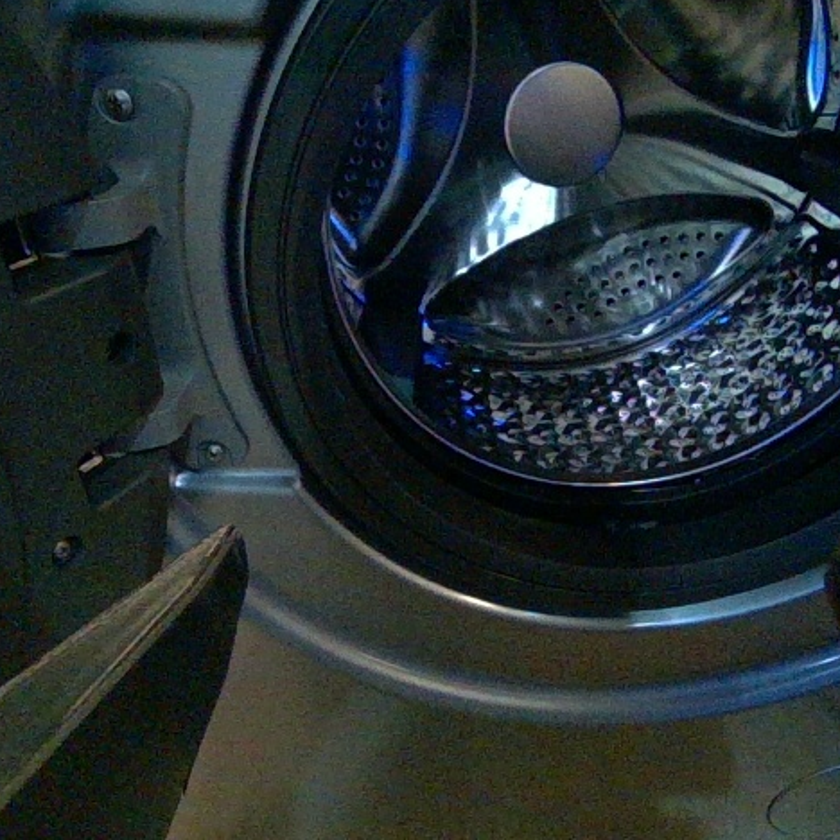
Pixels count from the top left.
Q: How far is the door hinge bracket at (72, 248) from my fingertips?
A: 0.204 m
